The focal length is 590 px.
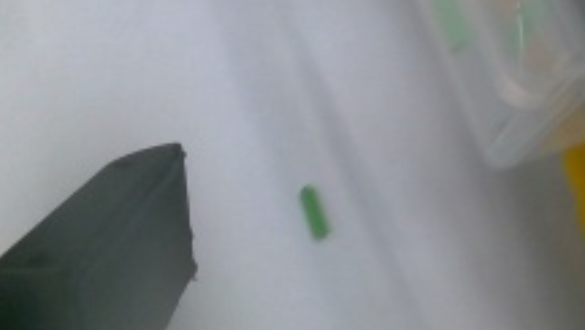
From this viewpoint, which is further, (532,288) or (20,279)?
(532,288)

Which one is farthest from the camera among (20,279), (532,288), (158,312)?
(532,288)

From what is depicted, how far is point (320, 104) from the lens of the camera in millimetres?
305

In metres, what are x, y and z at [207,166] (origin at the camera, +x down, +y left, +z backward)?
(0.000, 0.041, -0.298)

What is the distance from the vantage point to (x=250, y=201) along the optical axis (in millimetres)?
291

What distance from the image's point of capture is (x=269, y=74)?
31.0 centimetres

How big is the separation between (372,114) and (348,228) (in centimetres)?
6.0

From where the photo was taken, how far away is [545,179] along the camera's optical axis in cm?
28.6

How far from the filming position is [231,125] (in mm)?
303

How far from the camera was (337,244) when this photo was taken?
28.3 centimetres

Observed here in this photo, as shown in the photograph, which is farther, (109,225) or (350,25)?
(350,25)

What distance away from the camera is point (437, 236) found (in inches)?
11.09

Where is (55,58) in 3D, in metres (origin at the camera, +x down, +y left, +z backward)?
(-0.056, 0.120, -0.318)

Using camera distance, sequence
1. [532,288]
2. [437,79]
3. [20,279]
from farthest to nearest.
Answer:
[437,79] → [532,288] → [20,279]

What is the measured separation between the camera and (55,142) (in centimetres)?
30.4

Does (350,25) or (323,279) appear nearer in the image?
(323,279)

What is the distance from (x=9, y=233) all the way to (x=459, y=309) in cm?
21.2

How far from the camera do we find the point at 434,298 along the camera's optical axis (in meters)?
0.274

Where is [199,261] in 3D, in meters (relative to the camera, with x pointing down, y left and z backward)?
(0.044, 0.042, -0.285)

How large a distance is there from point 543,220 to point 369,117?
0.101 meters

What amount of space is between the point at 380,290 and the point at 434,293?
1.01 inches

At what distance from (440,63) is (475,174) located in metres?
0.064

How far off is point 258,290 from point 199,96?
4.06 inches
